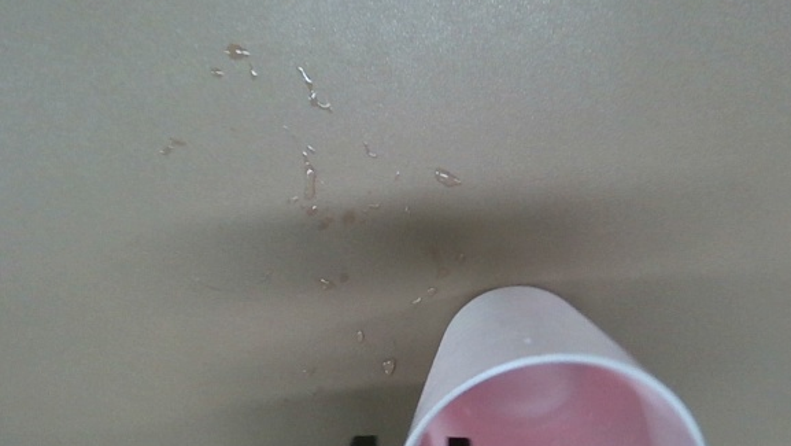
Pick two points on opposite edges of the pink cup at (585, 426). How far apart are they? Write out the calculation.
Physical span ~ 6.7 cm
Opposite edges: (407, 438), (693, 420)
Span in the image = sqrt((693 - 407)**2 + (438 - 420)**2) = 287 px
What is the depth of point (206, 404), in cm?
21.1
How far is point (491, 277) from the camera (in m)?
0.197
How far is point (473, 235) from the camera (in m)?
0.192
